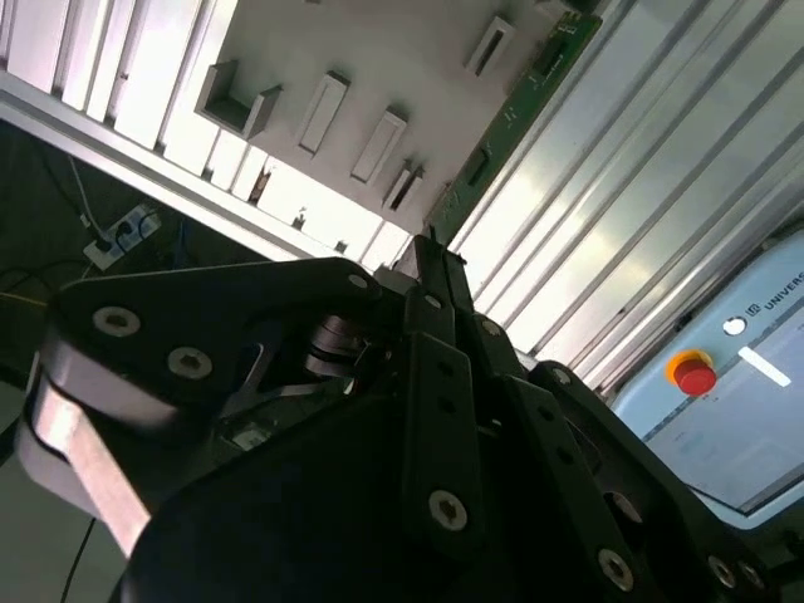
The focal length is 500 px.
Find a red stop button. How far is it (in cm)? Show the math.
Pixel: (694, 376)
Edges: (680, 363), (708, 391)
Size in the image = √((708 − 680)² + (391 − 363)²) = 40 px
Actual size ≈ 3.1 cm
Distance from the camera = focal length × actual size ÷ size in the image = 500 × 3.1 ÷ 40 = 38.8 cm
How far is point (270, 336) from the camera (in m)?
0.098
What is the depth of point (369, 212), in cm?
39.9
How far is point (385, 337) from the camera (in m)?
0.117
